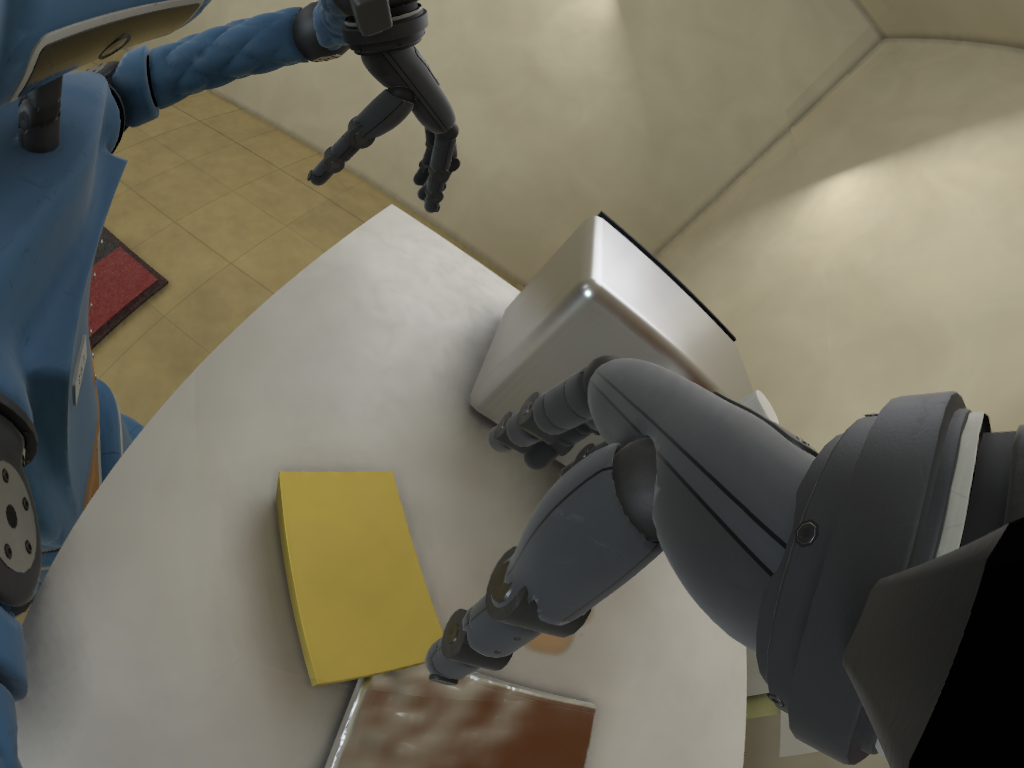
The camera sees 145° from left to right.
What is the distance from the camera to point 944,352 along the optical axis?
494 millimetres

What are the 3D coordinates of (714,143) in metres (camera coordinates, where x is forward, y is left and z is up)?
(1.628, -1.034, 1.228)

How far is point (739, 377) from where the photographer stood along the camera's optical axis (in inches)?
15.01

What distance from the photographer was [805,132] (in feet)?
4.263

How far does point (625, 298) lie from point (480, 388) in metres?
0.155

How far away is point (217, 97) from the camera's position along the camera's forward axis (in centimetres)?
174.4

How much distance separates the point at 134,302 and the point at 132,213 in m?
0.557

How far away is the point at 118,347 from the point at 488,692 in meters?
1.431

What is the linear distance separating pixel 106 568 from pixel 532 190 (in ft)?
7.392

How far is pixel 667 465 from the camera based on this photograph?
74mm

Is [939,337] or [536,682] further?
[939,337]

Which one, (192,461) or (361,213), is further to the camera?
(361,213)

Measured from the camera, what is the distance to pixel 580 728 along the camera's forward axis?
237 millimetres

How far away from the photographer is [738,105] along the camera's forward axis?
145.6cm

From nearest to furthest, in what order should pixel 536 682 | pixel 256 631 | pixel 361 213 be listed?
pixel 256 631 < pixel 536 682 < pixel 361 213

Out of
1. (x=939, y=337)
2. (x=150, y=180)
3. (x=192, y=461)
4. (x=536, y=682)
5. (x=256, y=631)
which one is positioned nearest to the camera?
(x=256, y=631)

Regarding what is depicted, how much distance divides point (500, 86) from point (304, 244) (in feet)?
4.092

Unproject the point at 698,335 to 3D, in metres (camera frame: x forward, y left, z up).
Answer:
(0.363, -0.181, 0.047)

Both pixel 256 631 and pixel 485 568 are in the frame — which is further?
pixel 485 568

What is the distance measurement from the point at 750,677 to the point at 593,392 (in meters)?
0.721

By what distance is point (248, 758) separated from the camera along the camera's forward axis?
0.409 feet

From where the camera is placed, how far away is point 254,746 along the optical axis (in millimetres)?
132

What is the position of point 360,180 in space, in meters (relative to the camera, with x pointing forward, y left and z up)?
(2.102, 0.912, 1.225)
